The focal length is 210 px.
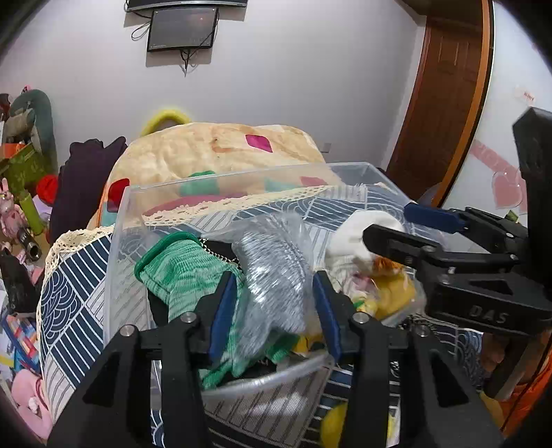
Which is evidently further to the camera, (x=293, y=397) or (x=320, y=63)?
(x=320, y=63)

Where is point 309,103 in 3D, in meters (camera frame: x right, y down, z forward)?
(0.256, -0.914, 1.432)

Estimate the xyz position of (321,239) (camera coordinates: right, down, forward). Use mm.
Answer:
(49, 17, 228)

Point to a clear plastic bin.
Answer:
[122, 221]

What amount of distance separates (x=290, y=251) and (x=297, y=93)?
155.5 cm

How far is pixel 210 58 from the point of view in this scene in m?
0.97

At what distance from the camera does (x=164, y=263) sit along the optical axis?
12.0cm

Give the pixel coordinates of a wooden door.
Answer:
[446, 96]

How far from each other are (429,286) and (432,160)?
210.2cm

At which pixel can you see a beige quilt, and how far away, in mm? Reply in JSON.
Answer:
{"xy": [213, 148], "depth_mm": 565}

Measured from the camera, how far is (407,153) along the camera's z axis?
1806 millimetres

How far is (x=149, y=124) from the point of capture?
1.07 meters

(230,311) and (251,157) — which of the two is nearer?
(230,311)

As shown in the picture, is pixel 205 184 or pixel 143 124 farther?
pixel 143 124

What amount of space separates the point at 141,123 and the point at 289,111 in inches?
41.19

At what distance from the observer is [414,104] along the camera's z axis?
1.57 metres

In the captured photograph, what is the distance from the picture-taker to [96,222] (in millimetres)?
379

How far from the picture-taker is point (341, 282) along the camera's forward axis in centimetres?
13.9

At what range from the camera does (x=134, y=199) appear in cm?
14.5

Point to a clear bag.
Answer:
(271, 263)

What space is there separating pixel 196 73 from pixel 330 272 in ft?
4.57
